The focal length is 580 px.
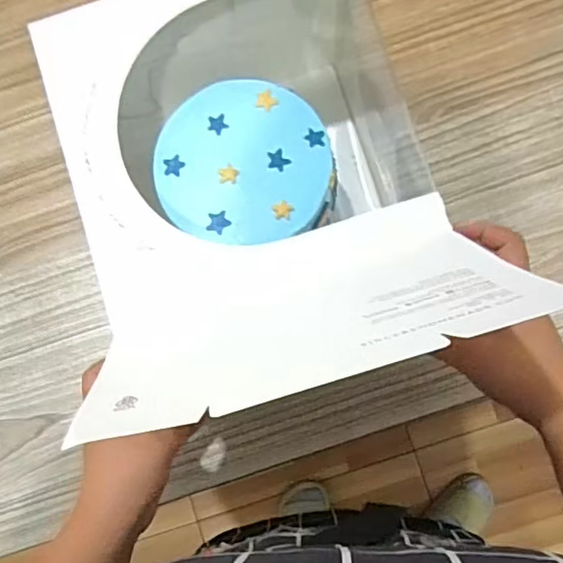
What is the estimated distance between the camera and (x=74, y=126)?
0.41m

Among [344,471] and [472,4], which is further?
[344,471]

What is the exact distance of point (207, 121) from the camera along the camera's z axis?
45.2 centimetres

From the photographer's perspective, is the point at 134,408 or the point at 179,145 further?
the point at 179,145

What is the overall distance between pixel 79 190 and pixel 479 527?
3.606 feet

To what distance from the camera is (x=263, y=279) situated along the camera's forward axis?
37.0cm

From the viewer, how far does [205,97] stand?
0.46m

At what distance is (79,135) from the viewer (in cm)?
40.5

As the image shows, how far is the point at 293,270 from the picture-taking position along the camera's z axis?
37.3 centimetres

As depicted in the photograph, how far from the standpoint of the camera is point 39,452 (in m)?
0.49

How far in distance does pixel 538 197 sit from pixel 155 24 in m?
0.35

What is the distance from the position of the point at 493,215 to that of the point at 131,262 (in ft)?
1.08

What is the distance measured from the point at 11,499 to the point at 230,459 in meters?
0.20

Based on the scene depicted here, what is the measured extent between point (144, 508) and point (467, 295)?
0.771ft

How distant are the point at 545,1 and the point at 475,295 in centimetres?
43.3

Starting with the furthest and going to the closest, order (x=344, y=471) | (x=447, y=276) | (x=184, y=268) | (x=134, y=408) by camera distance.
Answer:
1. (x=344, y=471)
2. (x=184, y=268)
3. (x=447, y=276)
4. (x=134, y=408)

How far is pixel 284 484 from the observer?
121.7cm

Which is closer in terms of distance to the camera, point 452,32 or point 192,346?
point 192,346

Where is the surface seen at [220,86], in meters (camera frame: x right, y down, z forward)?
(-0.045, -0.136, 0.459)

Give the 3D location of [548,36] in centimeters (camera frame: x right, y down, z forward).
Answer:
(24.0, -21.2, 57.9)

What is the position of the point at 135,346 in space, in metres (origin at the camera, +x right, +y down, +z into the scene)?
(-0.083, 0.039, 0.326)

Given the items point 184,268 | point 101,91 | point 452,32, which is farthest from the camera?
point 452,32

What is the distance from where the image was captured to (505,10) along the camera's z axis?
1.937 feet
